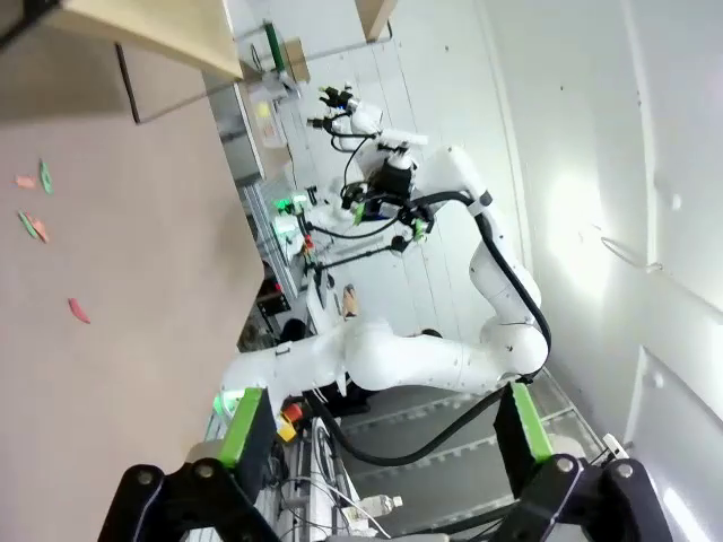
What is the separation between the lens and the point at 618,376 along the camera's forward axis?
213.4 cm

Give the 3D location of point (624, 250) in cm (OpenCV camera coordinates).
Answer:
(132.7, -22.0, 183.8)

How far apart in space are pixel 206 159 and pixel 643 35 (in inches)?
69.13

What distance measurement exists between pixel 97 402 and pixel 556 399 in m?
3.158

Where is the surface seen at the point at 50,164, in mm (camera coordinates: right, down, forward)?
(-313, -126, 299)

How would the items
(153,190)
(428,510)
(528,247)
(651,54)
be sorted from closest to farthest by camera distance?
(153,190)
(651,54)
(428,510)
(528,247)

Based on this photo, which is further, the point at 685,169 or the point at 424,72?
the point at 424,72

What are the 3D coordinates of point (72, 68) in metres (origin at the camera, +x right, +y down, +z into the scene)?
(-0.361, -0.273, 0.346)

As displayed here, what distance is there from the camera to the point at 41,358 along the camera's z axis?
24.2cm

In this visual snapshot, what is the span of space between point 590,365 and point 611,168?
1317 mm

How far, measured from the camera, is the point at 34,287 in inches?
10.01

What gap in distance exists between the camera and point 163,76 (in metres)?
0.658

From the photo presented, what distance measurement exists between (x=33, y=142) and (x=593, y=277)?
2.509m

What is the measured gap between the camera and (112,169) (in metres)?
0.427

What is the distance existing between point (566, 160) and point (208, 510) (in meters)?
2.463

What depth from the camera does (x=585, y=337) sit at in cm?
240.1

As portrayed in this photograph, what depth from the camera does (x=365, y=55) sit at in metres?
2.287

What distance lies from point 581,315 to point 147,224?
2525mm

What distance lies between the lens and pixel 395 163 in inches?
26.07

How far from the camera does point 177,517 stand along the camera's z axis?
8.2 centimetres

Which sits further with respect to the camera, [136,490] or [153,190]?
[153,190]

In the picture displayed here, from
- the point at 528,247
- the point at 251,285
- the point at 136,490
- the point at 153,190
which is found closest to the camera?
the point at 136,490
